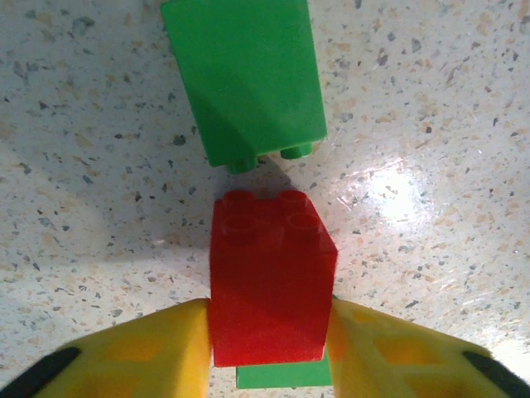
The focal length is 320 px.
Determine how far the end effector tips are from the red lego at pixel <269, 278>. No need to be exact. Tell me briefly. I'd put it at 2 cm.
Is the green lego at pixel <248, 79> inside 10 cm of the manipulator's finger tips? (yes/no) yes
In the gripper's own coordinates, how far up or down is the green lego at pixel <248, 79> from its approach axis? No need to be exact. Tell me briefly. Shift 6 cm up.
